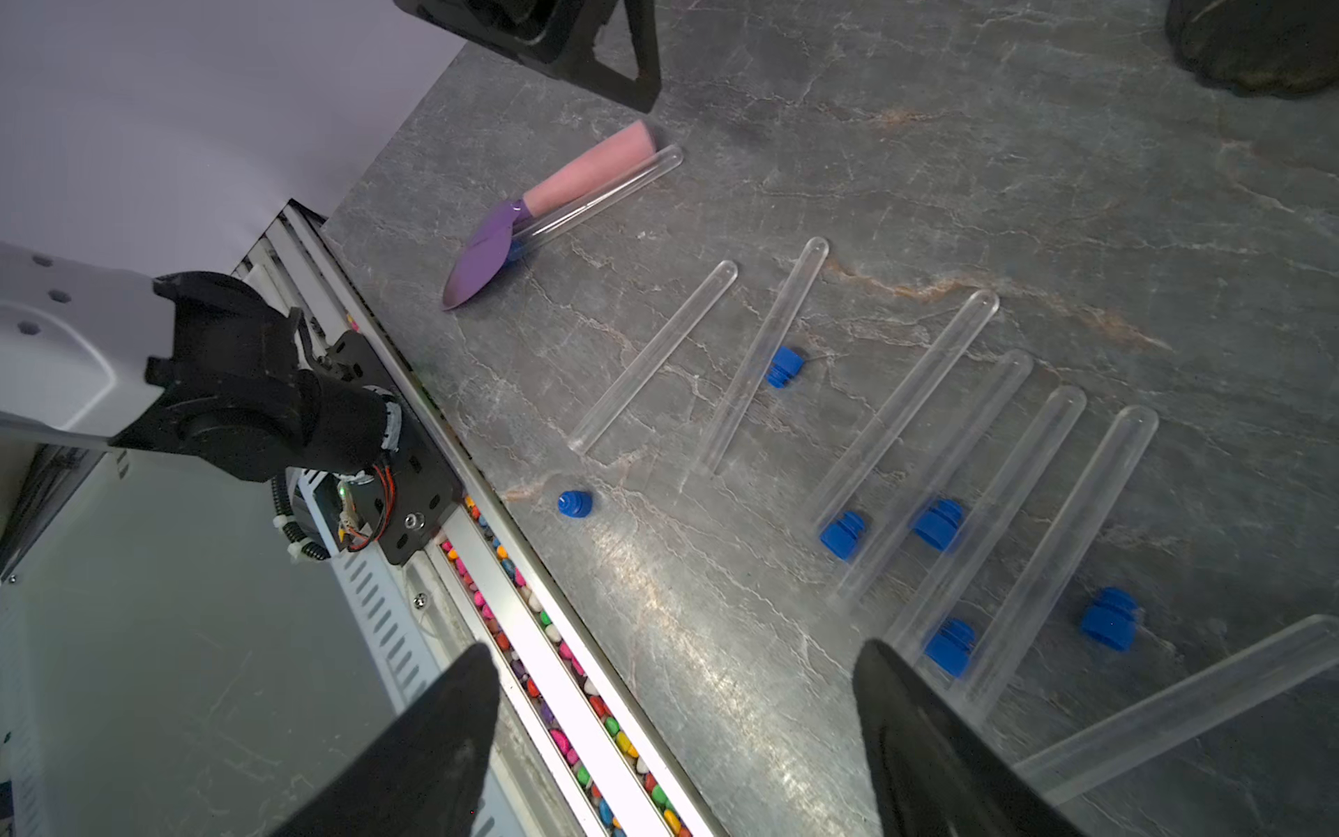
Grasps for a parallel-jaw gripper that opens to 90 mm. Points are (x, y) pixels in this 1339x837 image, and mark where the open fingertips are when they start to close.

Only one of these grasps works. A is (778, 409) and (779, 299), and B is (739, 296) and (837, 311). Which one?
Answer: B

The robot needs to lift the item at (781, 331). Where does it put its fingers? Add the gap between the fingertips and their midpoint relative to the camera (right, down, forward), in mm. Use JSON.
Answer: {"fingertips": [[740, 319], [821, 389]], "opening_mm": 64, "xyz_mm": [63, -30, 277]}

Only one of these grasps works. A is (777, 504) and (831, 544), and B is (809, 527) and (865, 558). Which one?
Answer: B

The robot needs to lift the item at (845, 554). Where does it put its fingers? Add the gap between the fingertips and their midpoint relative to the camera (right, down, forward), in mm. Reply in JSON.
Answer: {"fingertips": [[810, 511], [876, 561]], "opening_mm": 38, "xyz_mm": [87, 61, 241]}

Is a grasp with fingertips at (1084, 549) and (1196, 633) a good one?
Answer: No

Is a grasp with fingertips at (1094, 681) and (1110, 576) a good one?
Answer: No

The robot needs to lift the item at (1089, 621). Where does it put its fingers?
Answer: [[1043, 563], [1181, 689]]

